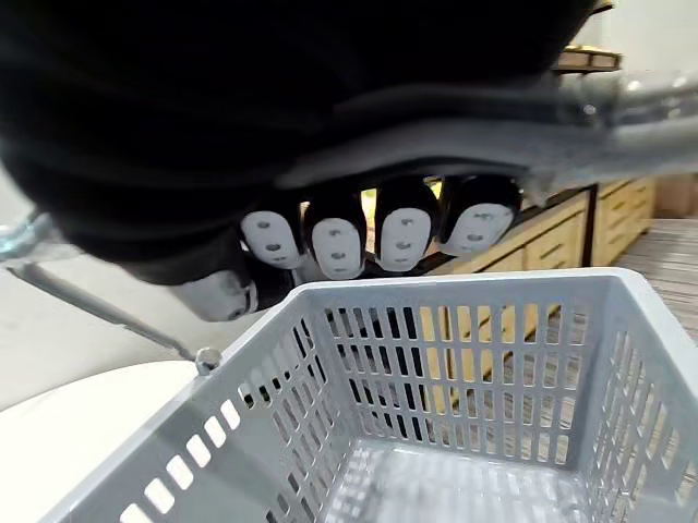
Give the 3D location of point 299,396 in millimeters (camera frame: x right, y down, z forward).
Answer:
(-34, 101, 272)

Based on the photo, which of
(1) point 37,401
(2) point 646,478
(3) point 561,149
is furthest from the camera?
(1) point 37,401

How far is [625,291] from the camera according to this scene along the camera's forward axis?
0.20m

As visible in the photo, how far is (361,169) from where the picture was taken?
68mm

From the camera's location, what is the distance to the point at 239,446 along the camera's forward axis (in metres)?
0.21

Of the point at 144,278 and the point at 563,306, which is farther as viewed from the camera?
the point at 563,306

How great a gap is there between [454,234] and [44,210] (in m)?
0.10

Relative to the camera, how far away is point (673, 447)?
14.0cm

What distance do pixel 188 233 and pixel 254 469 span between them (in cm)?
20.9

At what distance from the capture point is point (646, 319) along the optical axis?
17.1cm

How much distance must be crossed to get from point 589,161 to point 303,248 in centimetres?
7.0

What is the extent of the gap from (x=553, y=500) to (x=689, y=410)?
204mm

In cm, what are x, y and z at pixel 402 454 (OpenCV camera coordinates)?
(6.5, 18.6, 33.9)

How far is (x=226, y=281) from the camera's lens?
86 mm

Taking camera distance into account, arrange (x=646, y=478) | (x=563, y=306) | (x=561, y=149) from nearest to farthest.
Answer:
(x=561, y=149)
(x=646, y=478)
(x=563, y=306)

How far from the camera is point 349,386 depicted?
0.34 m

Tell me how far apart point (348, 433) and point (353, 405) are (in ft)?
0.10

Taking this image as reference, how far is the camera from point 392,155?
6.6 cm

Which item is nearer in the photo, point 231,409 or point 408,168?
point 408,168

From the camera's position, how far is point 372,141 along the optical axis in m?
0.07

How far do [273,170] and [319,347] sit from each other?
0.871 ft

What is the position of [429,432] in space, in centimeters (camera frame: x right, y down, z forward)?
(9.2, 16.3, 34.1)

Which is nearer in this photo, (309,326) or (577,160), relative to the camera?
(577,160)
